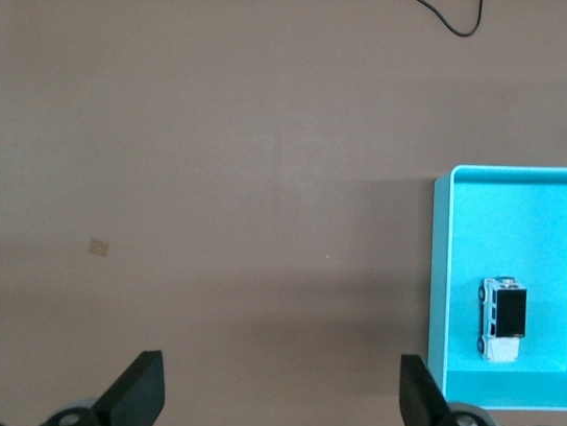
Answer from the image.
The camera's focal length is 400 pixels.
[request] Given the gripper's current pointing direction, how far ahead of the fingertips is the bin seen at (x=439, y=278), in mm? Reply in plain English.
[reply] In the pointing direction, the distance still to close between the jaws and the bin seen at (x=439, y=278) is 396 mm.
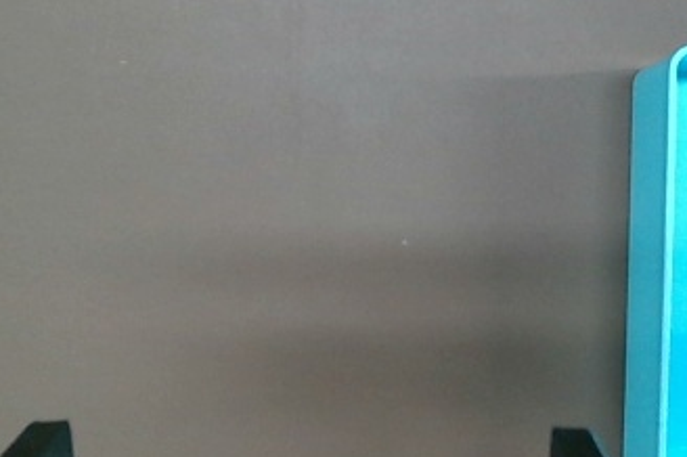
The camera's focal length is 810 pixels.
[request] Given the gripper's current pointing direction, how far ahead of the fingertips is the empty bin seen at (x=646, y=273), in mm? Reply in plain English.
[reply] In the pointing direction, the distance still to close between the jaws and the empty bin seen at (x=646, y=273) is 357 mm.
